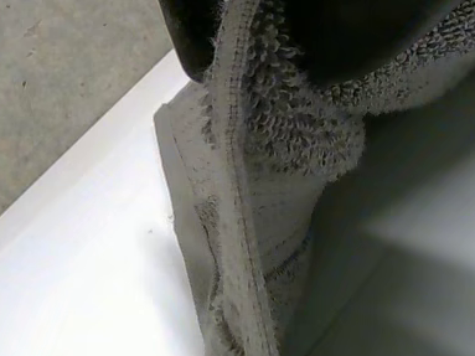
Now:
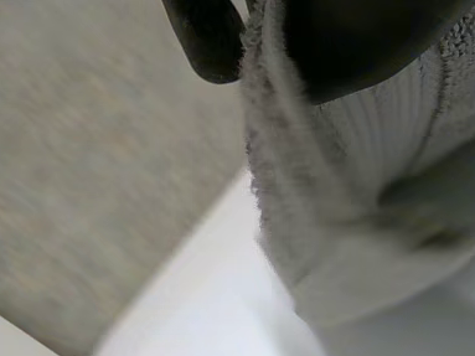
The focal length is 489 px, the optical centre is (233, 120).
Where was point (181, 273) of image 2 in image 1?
out of view
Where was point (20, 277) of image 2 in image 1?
out of view
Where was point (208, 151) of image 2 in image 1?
[32, 125]
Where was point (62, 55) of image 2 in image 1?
out of view
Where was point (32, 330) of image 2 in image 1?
out of view
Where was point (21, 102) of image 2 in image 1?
out of view
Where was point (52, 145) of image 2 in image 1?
out of view
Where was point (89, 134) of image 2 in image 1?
out of view
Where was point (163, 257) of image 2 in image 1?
out of view
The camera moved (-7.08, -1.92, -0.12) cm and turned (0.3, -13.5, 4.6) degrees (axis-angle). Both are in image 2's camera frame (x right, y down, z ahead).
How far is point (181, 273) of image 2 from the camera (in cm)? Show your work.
In image 1: out of view, so can't triangulate
Depth by eye: about 59.8 cm
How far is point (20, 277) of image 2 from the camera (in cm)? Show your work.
In image 1: out of view, so can't triangulate
Depth by eye: about 61.5 cm
